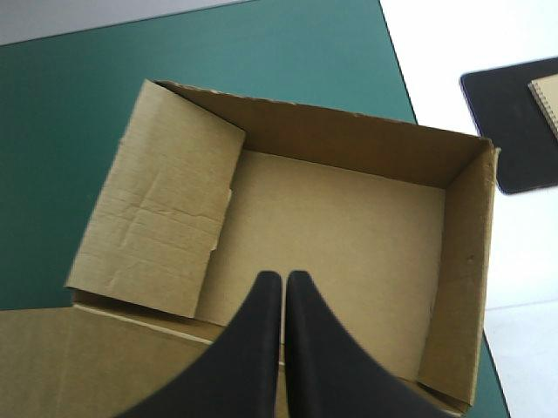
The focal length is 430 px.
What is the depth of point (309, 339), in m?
0.084
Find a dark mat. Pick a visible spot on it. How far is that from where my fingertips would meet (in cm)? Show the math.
Where the fingertips would meet: pixel (282, 302), depth ≈ 12.2 cm
Dark mat: pixel (510, 121), depth ≈ 46.8 cm
Forward = object depth - fingertip depth = 46.8 - 12.2 = 34.6 cm
Right of the fingertips ≈ 24.9 cm
Down from the fingertips ≈ -10.5 cm
Total distance = sqrt(forward^2 + right^2 + down^2) = sqrt(34.6^2 + 24.9^2 + (-10.5)^2) = 43.9 cm
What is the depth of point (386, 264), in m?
0.409
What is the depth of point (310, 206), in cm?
43.3
